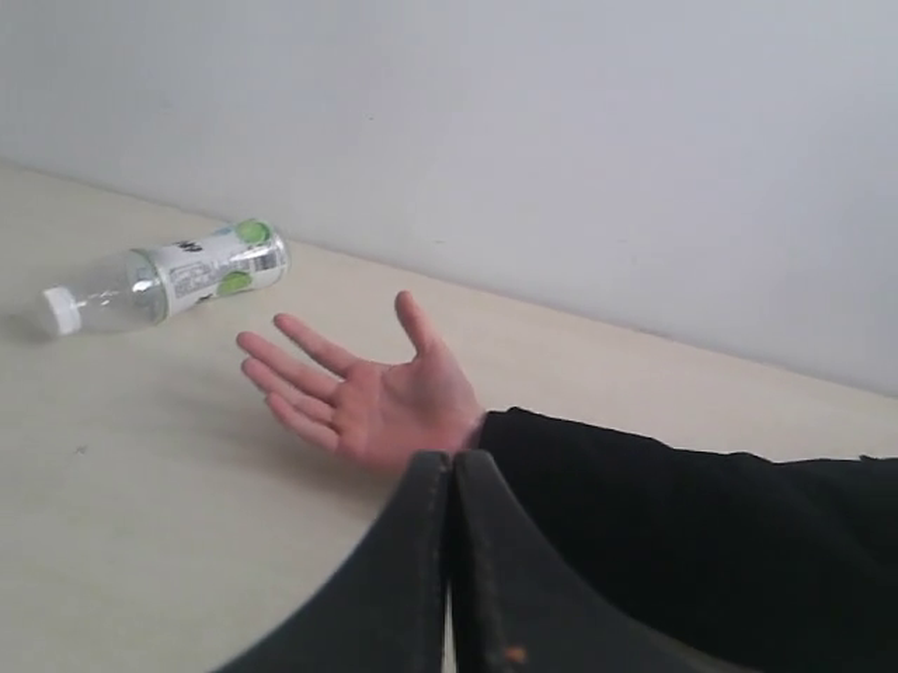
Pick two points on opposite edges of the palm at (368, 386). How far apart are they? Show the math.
Physical size ~ 13.4 cm
Edge pixels: (269, 404), (460, 370)
Size in the image = sqrt((460 - 269)**2 + (404 - 370)**2) = 194 px
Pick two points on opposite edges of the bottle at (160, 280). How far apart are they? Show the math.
Physical size ~ 6.1 cm
Edge pixels: (150, 249), (172, 314)
Size in the image = sqrt((172 - 150)**2 + (314 - 249)**2) = 69 px
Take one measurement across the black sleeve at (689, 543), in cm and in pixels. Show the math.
Physical size ~ 9.9 cm
Edge pixels: (677, 637), (702, 453)
Size in the image = sqrt((702 - 677)**2 + (637 - 453)**2) = 186 px
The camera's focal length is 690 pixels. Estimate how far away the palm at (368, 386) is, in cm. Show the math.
Depth = focal length * physical size / size in the image = 690 * 13.4 / 194 = 47.7 cm
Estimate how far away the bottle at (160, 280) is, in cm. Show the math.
Depth = focal length * physical size / size in the image = 690 * 6.1 / 69 = 61.0 cm
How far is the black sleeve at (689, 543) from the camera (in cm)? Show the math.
Depth = focal length * physical size / size in the image = 690 * 9.9 / 186 = 36.7 cm
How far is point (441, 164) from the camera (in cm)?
75.4
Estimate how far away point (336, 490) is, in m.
0.516
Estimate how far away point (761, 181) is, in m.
0.686
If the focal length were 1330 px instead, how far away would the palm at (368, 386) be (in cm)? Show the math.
Depth = focal length * physical size / size in the image = 1330 * 13.4 / 194 = 91.9 cm
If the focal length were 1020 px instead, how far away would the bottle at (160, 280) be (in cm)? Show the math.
Depth = focal length * physical size / size in the image = 1020 * 6.1 / 69 = 90.2 cm
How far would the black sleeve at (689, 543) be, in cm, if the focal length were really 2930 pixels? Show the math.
Depth = focal length * physical size / size in the image = 2930 * 9.9 / 186 = 156.0 cm
